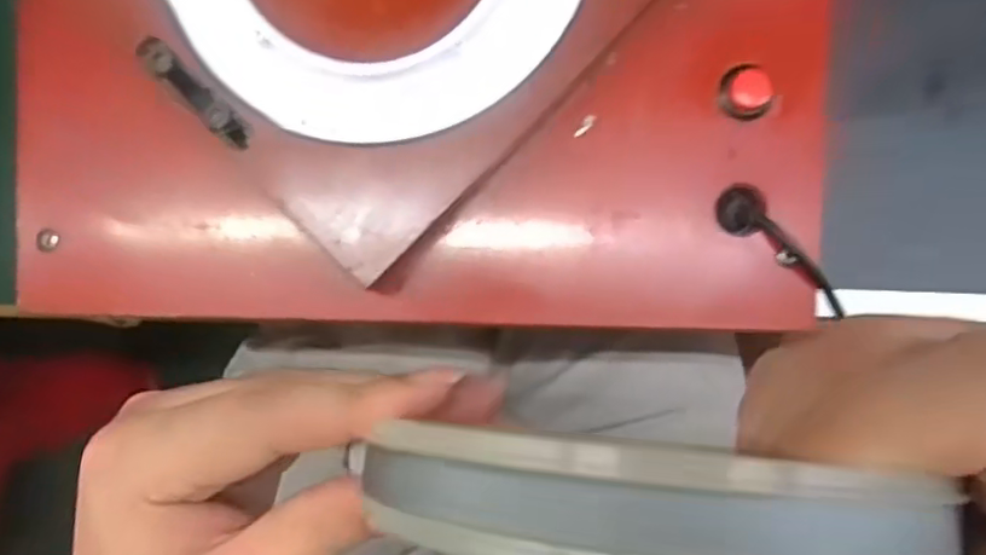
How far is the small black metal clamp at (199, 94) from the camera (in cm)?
22.6
